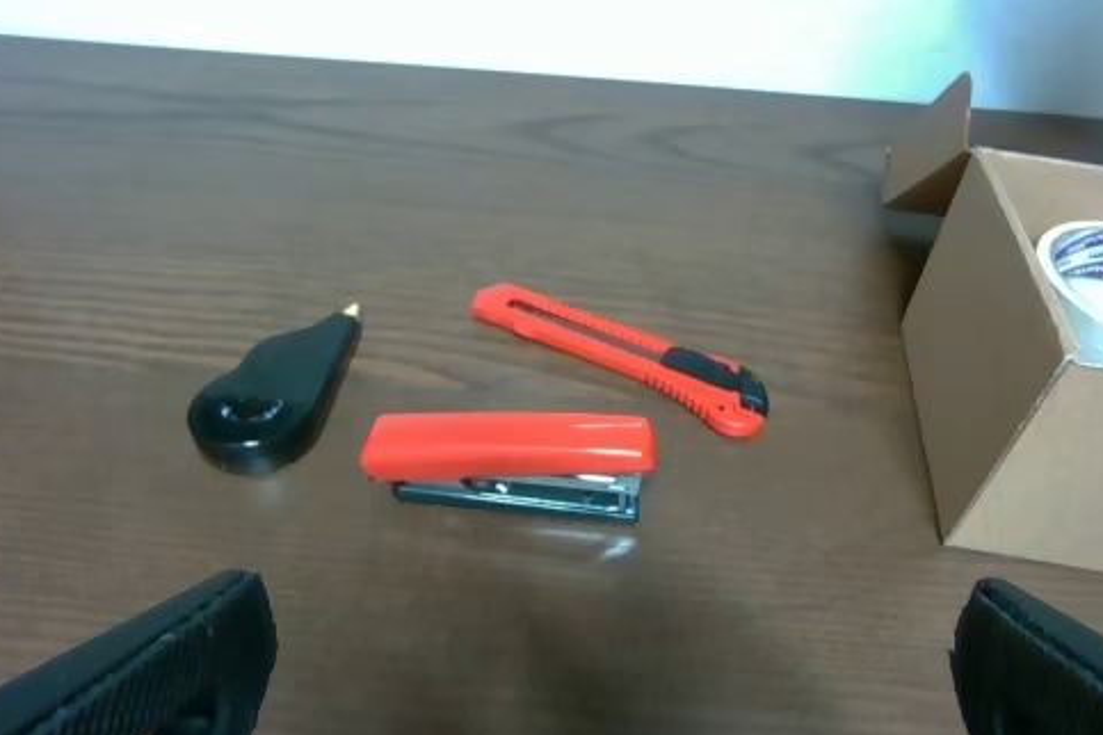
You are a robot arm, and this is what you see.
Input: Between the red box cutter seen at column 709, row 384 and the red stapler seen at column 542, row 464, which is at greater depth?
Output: the red box cutter
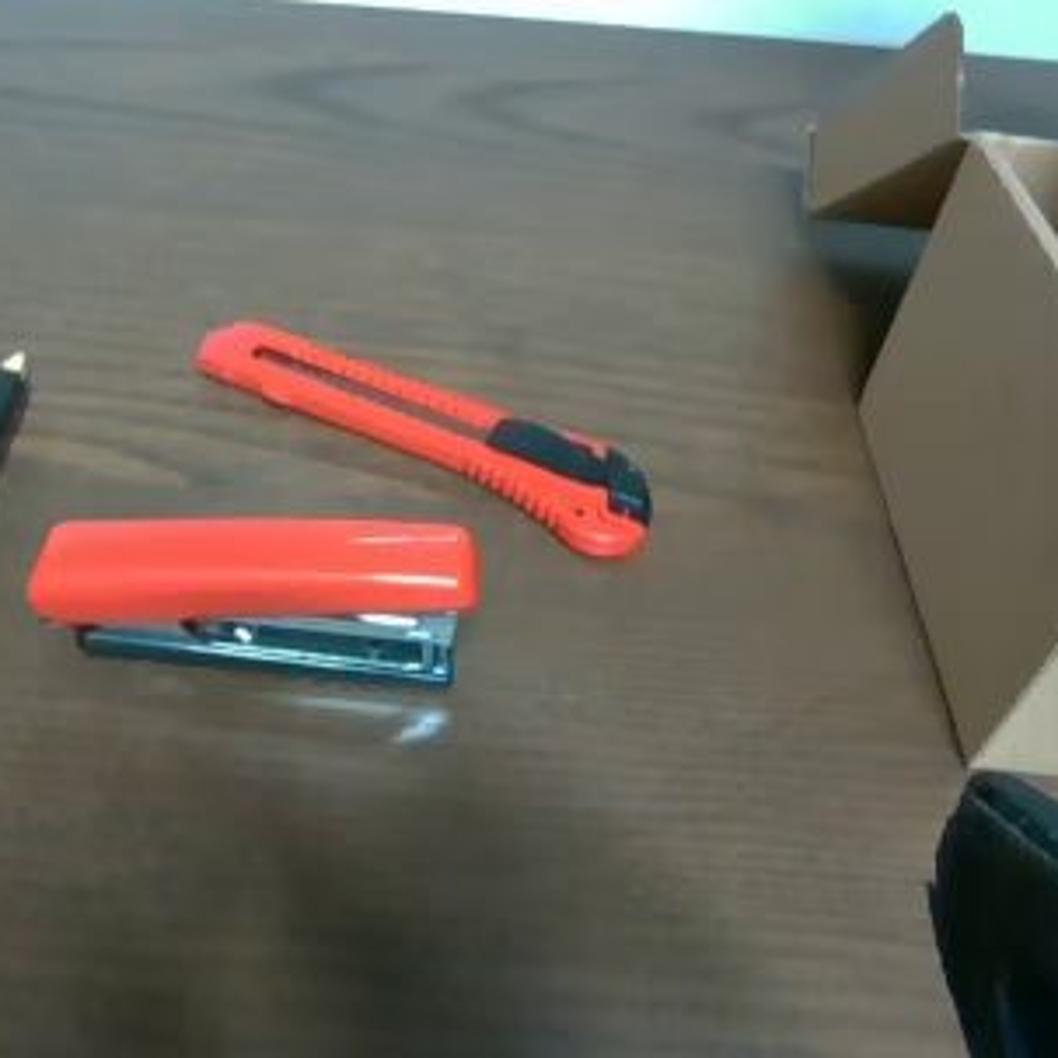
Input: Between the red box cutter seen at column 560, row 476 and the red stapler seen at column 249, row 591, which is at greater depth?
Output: the red box cutter
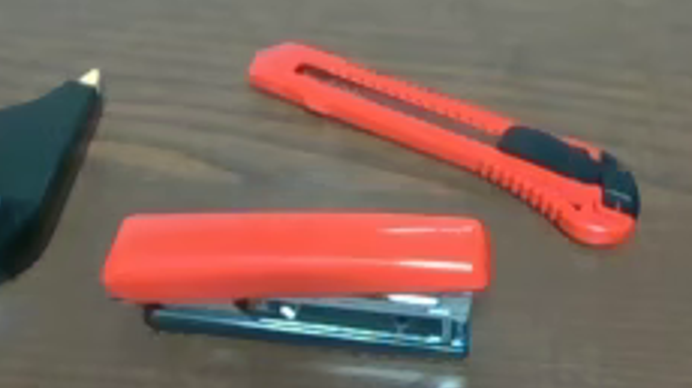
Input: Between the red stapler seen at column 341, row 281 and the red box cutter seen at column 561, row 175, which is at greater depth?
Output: the red box cutter
